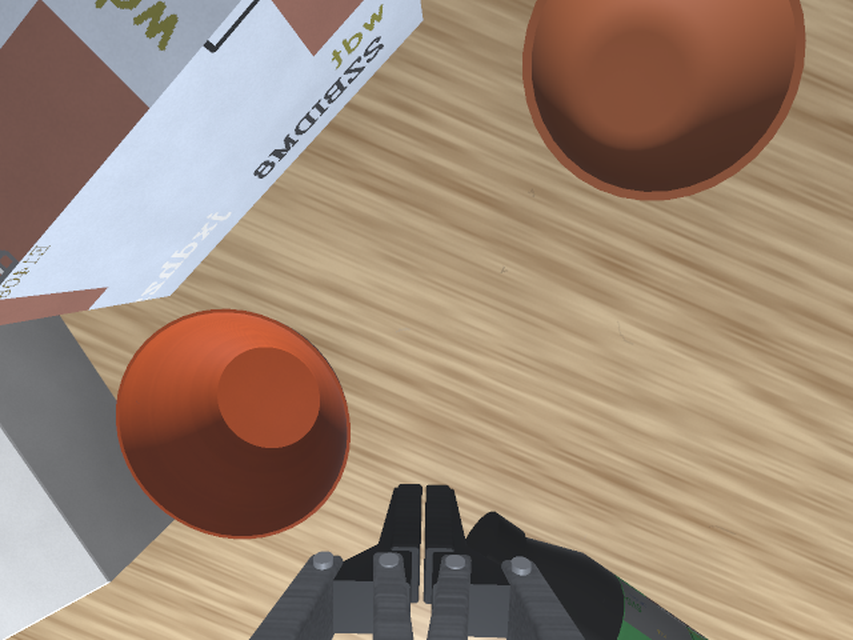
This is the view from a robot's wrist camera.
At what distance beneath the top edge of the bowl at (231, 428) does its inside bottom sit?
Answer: About 1.4 in.
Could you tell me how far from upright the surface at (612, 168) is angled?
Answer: About 39°.
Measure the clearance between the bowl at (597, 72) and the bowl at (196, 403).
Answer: About 4.1 in.
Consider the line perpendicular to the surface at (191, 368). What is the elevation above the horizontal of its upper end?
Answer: About 33°.
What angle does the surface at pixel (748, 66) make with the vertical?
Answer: About 38°.
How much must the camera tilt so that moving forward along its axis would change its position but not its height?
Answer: About 81°.
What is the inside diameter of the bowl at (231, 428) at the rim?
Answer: About 3.2 in.
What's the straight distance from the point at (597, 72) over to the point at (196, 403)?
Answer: About 8.0 in.
